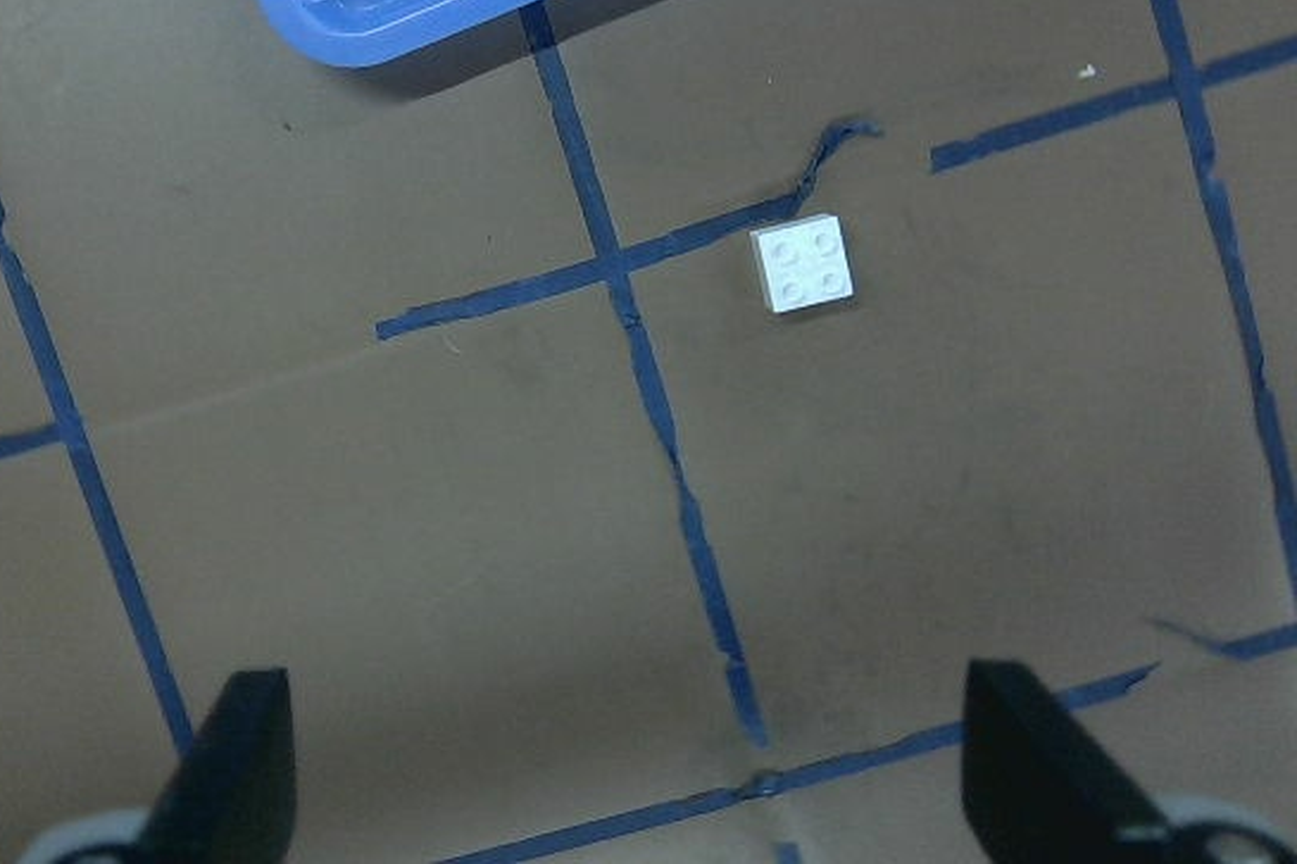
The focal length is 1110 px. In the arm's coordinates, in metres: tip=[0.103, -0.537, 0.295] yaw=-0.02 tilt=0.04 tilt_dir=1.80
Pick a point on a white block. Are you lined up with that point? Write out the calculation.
White block: at (803, 258)
Going straight down, the gripper lands at: (579, 379)
Error right in the picture: about 0.089 m
Error up in the picture: about 0.050 m
Picture right, in the arm's axes = (cos(yaw), sin(yaw)) = (cos(-0.02), sin(-0.02)) = (1.000, -0.020)
Picture up, in the arm's axes = (-sin(yaw), cos(yaw)) = (0.020, 1.000)
Move = error right * picture right + error up * picture up = 0.089 * (1.000, -0.020) + 0.050 * (0.020, 1.000) = (0.090, 0.048) m
New position = tip + move = (0.103, -0.537) + (0.090, 0.048) = (0.193, -0.489) m
Length of the move = sqrt(0.090^2 + 0.048^2) = 0.102 m
Lined up (within 0.02 m)? 0.102 >= 0.02, so no
